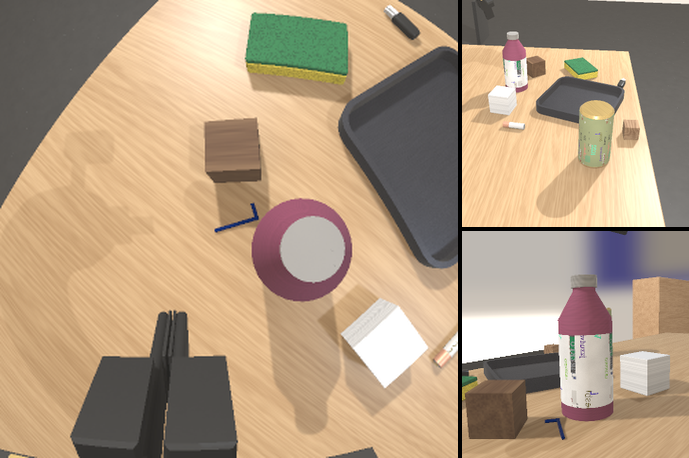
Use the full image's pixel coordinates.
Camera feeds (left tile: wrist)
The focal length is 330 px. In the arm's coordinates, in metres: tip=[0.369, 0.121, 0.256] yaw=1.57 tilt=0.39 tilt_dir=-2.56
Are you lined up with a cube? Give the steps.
Cube: pixel (233, 150)
Going straight down, the gripper lands at: (231, 285)
Error right in the image ≈ 0.011 m
Error up in the image ≈ 0.116 m
Image right, in the arm's axes = (cos(yaw), sin(yaw)) = (cos(1.57), sin(1.57)) = (0.001, 1.000)
Image up, in the arm's axes = (-sin(yaw), cos(yaw)) = (-1.000, 0.001)
Move = error right × image right + error up × image up = 0.011 × (0.001, 1.000) + 0.116 × (-1.000, 0.001) = (-0.116, 0.011) m
New position = tip + move = (0.369, 0.121) + (-0.116, 0.011) = (0.253, 0.132) m
Distance to move = √((-0.116)² + 0.011²) = 0.117 m
Lined up (within 0.02 m)? 0.117 ≥ 0.02, so no
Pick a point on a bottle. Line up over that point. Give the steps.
Bottle: pixel (301, 249)
Going straight down, the gripper lands at: (231, 285)
Error right in the image ≈ 0.051 m
Error up in the image ≈ 0.031 m
Image right, in the arm's axes = (cos(yaw), sin(yaw)) = (cos(1.57), sin(1.57)) = (0.001, 1.000)
Image up, in the arm's axes = (-sin(yaw), cos(yaw)) = (-1.000, 0.001)
Move = error right × image right + error up × image up = 0.051 × (0.001, 1.000) + 0.031 × (-1.000, 0.001) = (-0.031, 0.051) m
New position = tip + move = (0.369, 0.121) + (-0.031, 0.051) = (0.338, 0.172) m
Distance to move = √((-0.031)² + 0.051²) = 0.060 m
Lined up already (within 0.02 m)? 0.060 ≥ 0.02, so no
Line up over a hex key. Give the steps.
Hex key: pixel (241, 222)
Going straight down, the gripper lands at: (231, 285)
Error right in the image ≈ 0.011 m
Error up in the image ≈ 0.059 m
Image right, in the arm's axes = (cos(yaw), sin(yaw)) = (cos(1.57), sin(1.57)) = (0.001, 1.000)
Image up, in the arm's axes = (-sin(yaw), cos(yaw)) = (-1.000, 0.001)
Move = error right × image right + error up × image up = 0.011 × (0.001, 1.000) + 0.059 × (-1.000, 0.001) = (-0.059, 0.011) m
New position = tip + move = (0.369, 0.121) + (-0.059, 0.011) = (0.310, 0.132) m
Distance to move = √((-0.059)² + 0.011²) = 0.060 m
Lined up already (within 0.02 m)? 0.060 ≥ 0.02, so no
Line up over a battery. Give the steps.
Battery: pixel (453, 346)
Going straight down, the gripper lands at: (231, 285)
Error right in the image ≈ 0.226 m
Error up in the image ≈ -0.073 m
Image right, in the arm's axes = (cos(yaw), sin(yaw)) = (cos(1.57), sin(1.57)) = (0.001, 1.000)
Image up, in the arm's axes = (-sin(yaw), cos(yaw)) = (-1.000, 0.001)
Move = error right × image right + error up × image up = 0.226 × (0.001, 1.000) + (-0.073) × (-1.000, 0.001) = (0.073, 0.226) m
New position = tip + move = (0.369, 0.121) + (0.073, 0.226) = (0.442, 0.347) m
Distance to move = √(0.073² + 0.226²) = 0.237 m
Lined up already (within 0.02 m)? 0.237 ≥ 0.02, so no
